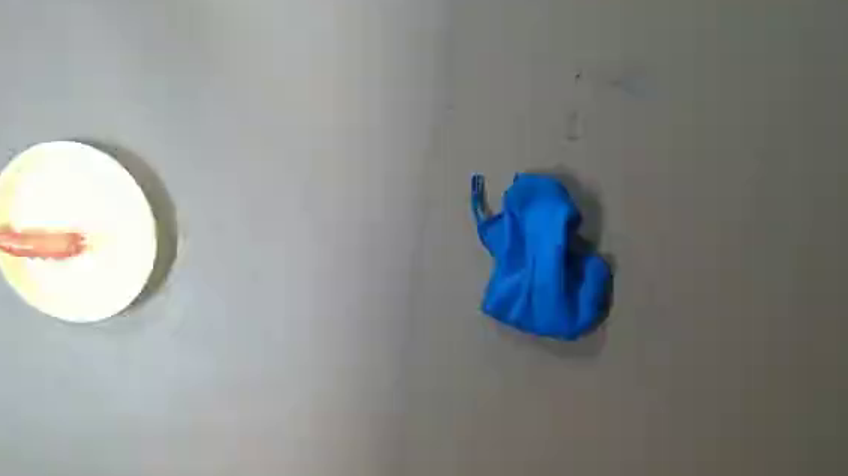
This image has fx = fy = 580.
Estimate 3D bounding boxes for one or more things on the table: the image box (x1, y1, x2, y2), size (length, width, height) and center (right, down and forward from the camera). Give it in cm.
- blue cloth: [471, 174, 612, 341], [15.7, 12.4, 4.0], [11.4, 1.7, 55.5] cm

